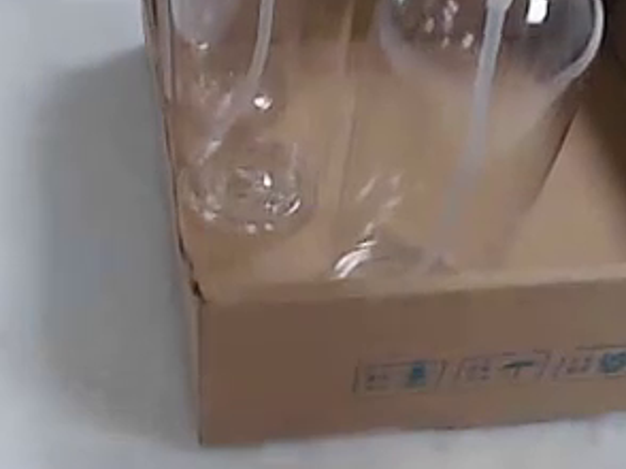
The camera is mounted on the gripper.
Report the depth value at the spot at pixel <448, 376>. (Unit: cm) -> Looks like 20.9 centimeters.
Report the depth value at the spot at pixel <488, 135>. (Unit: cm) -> Looks like 19.0 centimeters.
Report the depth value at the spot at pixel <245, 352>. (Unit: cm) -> Looks like 19.0 centimeters.
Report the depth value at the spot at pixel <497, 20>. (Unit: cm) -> Looks like 17.5 centimeters.
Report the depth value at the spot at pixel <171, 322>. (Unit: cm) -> Looks like 24.4 centimeters.
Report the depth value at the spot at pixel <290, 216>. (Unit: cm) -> Looks like 26.4 centimeters.
